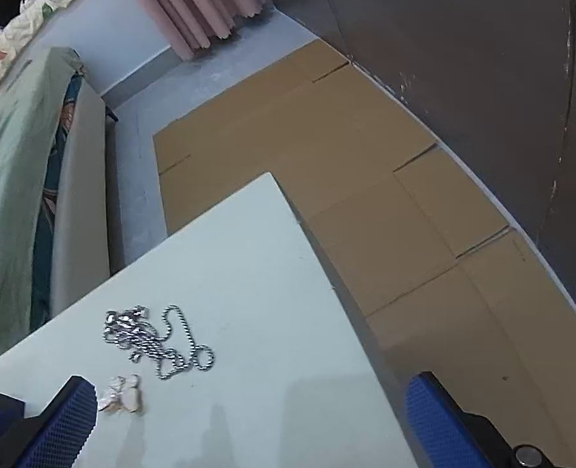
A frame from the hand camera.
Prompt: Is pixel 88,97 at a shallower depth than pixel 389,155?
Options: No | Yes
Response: No

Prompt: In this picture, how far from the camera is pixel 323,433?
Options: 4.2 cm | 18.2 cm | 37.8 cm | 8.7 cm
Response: 18.2 cm

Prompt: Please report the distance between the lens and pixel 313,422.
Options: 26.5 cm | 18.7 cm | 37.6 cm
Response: 18.7 cm

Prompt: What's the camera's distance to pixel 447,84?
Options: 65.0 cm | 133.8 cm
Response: 65.0 cm

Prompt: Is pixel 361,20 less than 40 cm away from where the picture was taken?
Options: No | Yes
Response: No

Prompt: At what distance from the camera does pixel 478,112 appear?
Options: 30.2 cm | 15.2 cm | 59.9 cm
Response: 59.9 cm

